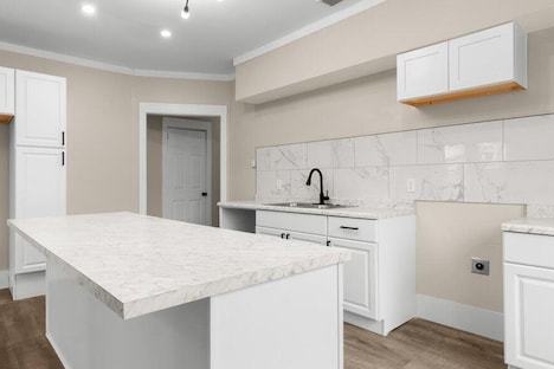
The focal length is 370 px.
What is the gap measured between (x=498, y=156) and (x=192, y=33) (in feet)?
9.27

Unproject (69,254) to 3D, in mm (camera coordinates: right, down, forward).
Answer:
(-683, 231, 1161)

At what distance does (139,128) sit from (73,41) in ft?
4.18

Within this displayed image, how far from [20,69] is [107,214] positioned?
7.92 ft

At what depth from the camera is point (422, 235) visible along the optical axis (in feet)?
10.2

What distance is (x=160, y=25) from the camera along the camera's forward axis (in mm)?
3344

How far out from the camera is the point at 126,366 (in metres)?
1.37

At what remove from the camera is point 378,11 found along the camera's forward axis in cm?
293

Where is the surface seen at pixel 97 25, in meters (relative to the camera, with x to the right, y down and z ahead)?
(-1.67, -1.48, 3.27)

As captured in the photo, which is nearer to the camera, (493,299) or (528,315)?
(528,315)

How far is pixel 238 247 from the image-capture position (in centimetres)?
130

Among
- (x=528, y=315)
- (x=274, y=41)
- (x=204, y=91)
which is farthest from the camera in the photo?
(x=204, y=91)

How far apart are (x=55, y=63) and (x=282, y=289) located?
415cm

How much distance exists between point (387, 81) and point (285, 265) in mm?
2636

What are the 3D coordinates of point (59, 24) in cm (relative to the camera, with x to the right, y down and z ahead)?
(-200, -147, 320)

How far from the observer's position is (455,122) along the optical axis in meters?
2.90

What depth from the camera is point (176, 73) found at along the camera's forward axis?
4753mm

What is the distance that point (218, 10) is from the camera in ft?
10.1

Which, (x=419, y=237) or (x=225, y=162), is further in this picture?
(x=225, y=162)

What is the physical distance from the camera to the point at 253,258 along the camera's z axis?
1140mm

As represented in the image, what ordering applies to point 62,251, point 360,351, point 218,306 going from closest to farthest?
point 218,306
point 62,251
point 360,351

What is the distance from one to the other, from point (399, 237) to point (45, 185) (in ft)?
10.7

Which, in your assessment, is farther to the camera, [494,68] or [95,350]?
[494,68]
